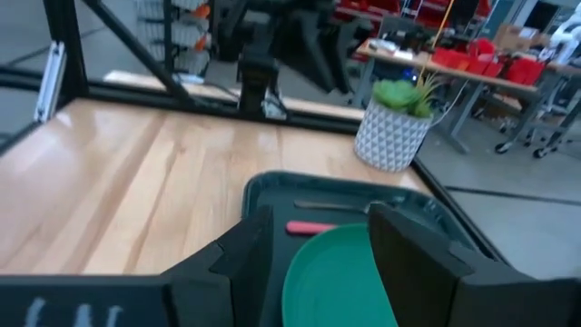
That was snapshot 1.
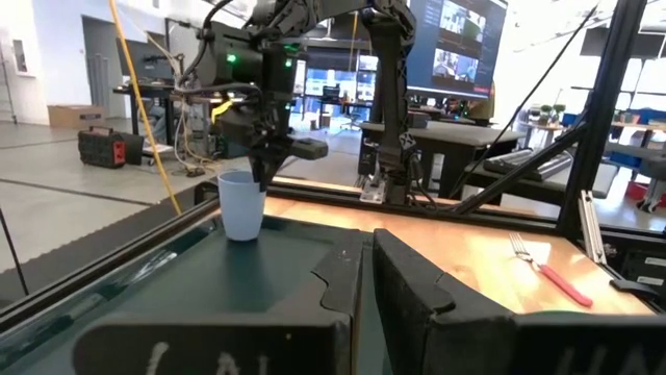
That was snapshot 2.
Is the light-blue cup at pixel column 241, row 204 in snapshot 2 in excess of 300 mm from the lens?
yes

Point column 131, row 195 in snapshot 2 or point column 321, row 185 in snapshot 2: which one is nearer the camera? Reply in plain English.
Point column 321, row 185 in snapshot 2 is closer.

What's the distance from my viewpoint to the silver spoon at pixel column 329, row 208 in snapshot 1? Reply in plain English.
About 470 mm from the camera.

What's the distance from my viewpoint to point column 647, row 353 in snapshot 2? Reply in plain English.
Roughly 35 mm from the viewpoint.

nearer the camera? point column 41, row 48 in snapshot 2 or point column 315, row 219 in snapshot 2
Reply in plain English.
Point column 315, row 219 in snapshot 2 is the nearer one.

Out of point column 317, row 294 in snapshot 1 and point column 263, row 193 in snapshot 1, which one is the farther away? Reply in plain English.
Point column 263, row 193 in snapshot 1 sits farther back.

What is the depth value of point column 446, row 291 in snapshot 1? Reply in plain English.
Its depth is about 61 mm.

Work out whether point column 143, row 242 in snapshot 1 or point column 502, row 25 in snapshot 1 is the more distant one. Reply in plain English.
That would be point column 502, row 25 in snapshot 1.

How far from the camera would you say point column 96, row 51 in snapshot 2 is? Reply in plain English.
5303 mm from the camera.

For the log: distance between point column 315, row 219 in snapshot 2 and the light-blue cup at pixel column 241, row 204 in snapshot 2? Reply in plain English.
The distance is about 202 mm.

